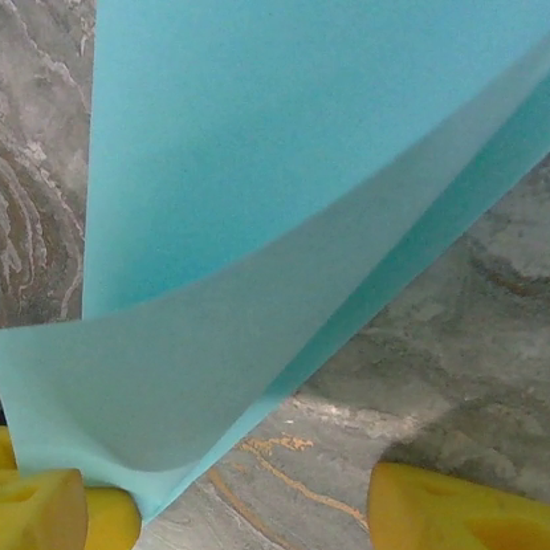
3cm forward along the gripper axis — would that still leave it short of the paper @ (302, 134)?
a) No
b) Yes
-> a
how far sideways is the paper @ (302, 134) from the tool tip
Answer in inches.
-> Right by 0.4in
